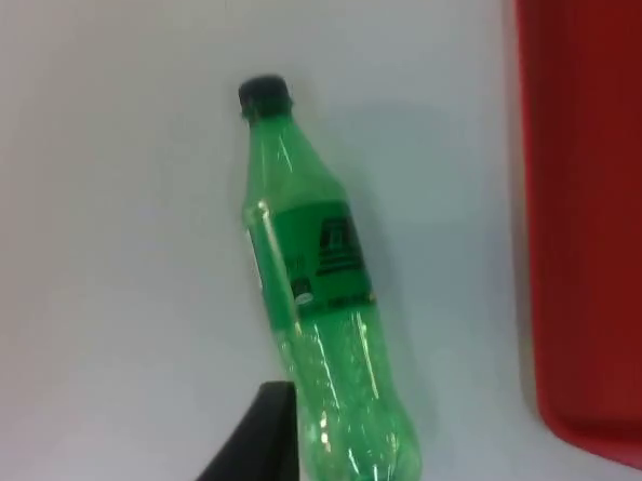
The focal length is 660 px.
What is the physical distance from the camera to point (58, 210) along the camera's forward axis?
0.395 meters

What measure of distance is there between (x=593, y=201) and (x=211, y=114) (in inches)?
9.55

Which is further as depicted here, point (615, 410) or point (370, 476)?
point (615, 410)

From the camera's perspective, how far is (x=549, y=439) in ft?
1.269

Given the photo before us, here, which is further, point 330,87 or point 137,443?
point 330,87

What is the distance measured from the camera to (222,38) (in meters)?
0.424

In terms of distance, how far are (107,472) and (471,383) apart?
212 mm

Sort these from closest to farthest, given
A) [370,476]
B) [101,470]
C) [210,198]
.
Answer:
[370,476]
[101,470]
[210,198]

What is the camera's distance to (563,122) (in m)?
0.422

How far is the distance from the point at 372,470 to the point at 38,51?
0.319 metres

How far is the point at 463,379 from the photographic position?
1.279ft

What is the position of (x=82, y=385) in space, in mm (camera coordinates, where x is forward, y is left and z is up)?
(376, 135, -82)

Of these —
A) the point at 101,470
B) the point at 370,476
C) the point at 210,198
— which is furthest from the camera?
the point at 210,198

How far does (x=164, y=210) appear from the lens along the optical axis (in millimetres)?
399

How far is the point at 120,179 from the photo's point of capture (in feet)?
1.315

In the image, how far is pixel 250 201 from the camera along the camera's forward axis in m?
0.367

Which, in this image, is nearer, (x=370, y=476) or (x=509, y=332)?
(x=370, y=476)

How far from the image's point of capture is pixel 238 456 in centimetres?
9.1

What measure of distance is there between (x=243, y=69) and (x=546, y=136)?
0.639ft

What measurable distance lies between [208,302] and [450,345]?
14.5 centimetres

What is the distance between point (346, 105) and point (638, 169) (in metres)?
0.186

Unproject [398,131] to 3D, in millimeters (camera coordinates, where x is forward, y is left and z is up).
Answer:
(418, -49, 69)

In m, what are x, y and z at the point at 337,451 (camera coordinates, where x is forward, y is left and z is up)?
(0.340, -0.009, -0.108)
